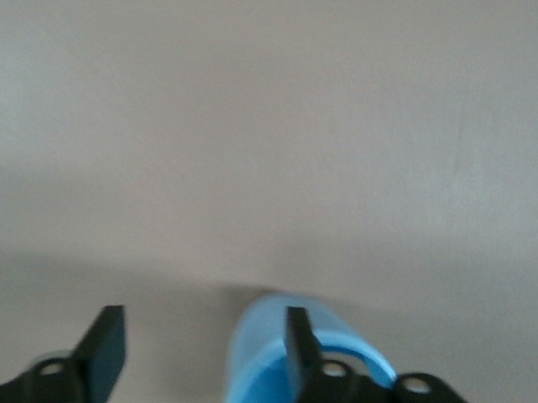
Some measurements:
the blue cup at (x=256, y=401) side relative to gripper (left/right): Right
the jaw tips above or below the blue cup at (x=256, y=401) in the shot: Above
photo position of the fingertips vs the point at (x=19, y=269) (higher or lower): Lower
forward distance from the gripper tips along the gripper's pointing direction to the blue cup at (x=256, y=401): 2.9 centimetres
